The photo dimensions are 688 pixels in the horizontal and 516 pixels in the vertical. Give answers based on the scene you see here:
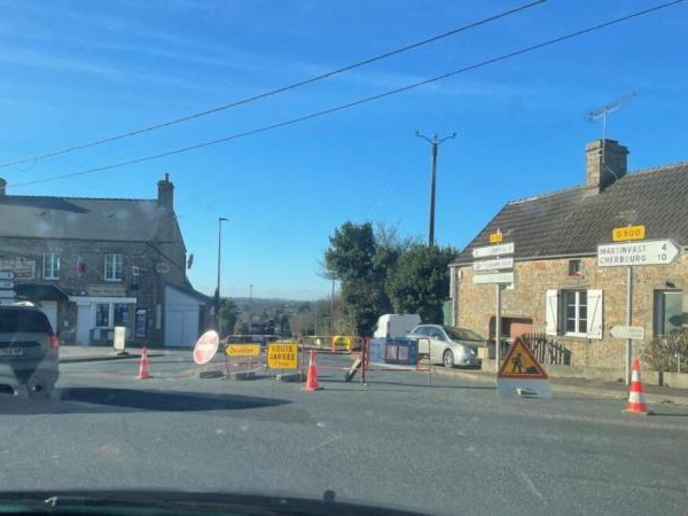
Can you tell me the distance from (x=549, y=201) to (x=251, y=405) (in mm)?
18238

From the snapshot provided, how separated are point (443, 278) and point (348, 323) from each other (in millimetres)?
9747

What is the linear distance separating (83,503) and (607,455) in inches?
261

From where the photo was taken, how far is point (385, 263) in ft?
161

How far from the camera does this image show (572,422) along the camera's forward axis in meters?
10.6

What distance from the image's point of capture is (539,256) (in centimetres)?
2381

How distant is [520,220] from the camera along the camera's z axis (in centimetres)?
2760

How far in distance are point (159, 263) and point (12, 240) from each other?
26.2 ft

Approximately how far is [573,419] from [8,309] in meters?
9.32

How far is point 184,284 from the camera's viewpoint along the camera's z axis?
159 ft

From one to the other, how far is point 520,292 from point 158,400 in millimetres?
15353

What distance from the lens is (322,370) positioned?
65.0 ft

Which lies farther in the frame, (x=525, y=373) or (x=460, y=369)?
(x=460, y=369)

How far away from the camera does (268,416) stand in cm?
1067

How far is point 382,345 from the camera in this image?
687 inches

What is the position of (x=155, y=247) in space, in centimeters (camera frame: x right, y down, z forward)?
(-1081, -62, 4193)

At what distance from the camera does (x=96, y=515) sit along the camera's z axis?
3.02 m

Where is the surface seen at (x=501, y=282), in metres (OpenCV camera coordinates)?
(3.76, 0.59, 17.35)

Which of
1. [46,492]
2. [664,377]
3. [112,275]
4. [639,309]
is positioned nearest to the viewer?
[46,492]

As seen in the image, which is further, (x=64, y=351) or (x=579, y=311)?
(x=64, y=351)

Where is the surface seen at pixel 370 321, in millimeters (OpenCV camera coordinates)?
(1701, 4012, 45953)

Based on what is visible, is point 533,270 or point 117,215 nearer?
point 533,270

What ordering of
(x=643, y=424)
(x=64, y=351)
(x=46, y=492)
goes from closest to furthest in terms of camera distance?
(x=46, y=492), (x=643, y=424), (x=64, y=351)
